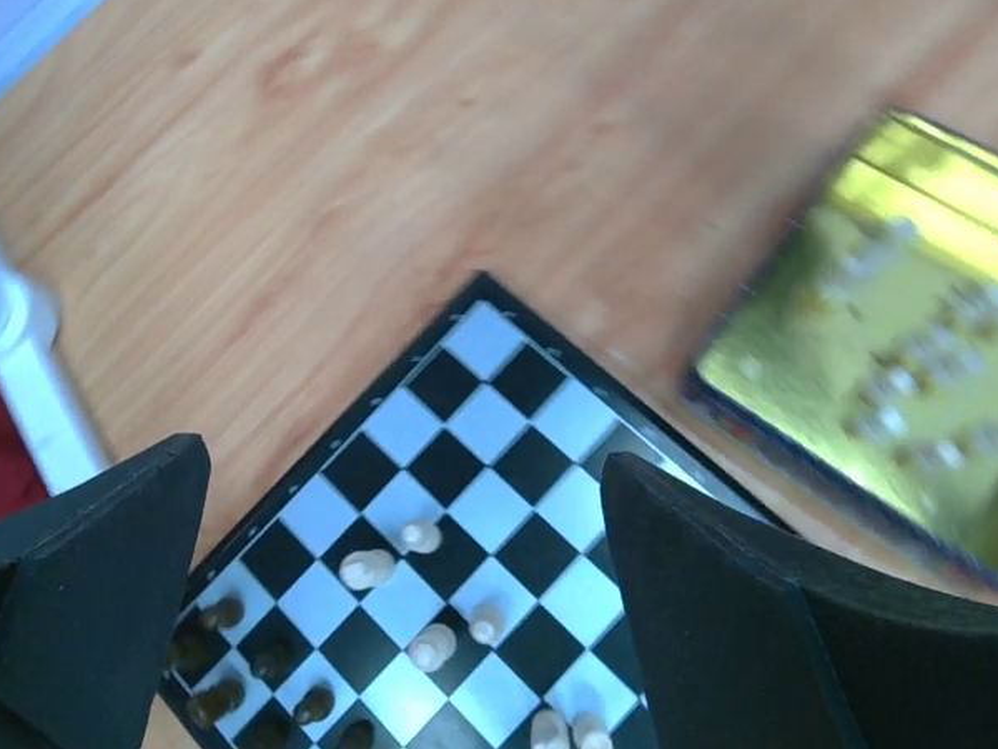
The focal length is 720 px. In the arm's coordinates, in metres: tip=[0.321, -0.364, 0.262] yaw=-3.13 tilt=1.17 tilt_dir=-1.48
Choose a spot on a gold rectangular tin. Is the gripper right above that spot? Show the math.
Gold rectangular tin: at (948, 430)
Going straight down, the gripper lands at: (483, 536)
Offset right in the image ~ 0.212 m
Offset up in the image ~ 0.048 m
Image right, in the arm's axes = (cos(yaw), sin(yaw)) = (cos(-3.13), sin(-3.13)) = (-1.000, -0.012)
Image up, in the arm's axes = (-sin(yaw), cos(yaw)) = (0.012, -1.000)
Move = offset right * image right + offset up * image up = 0.212 * (-1.000, -0.012) + 0.048 * (0.012, -1.000) = (-0.211, -0.051) m
Target = tip + move = (0.321, -0.364) + (-0.211, -0.051) = (0.110, -0.415) m
Length of the move = sqrt((-0.211)**2 + (-0.051)**2) = 0.217 m
Lined up (within 0.02 m)? 0.217 >= 0.02, so no
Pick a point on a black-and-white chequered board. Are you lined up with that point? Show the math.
Black-and-white chequered board: at (468, 446)
Going straight down, the gripper lands at: (483, 536)
Offset right in the image ~ -0.007 m
Offset up in the image ~ 0.046 m
Image right, in the arm's axes = (cos(yaw), sin(yaw)) = (cos(-3.13), sin(-3.13)) = (-1.000, -0.012)
Image up, in the arm's axes = (-sin(yaw), cos(yaw)) = (0.012, -1.000)
Move = offset right * image right + offset up * image up = -0.007 * (-1.000, -0.012) + 0.046 * (0.012, -1.000) = (0.008, -0.046) m
Target = tip + move = (0.321, -0.364) + (0.008, -0.046) = (0.329, -0.410) m
Length of the move = sqrt(0.008**2 + (-0.046)**2) = 0.047 m
Lined up (within 0.02 m)? 0.047 >= 0.02, so no
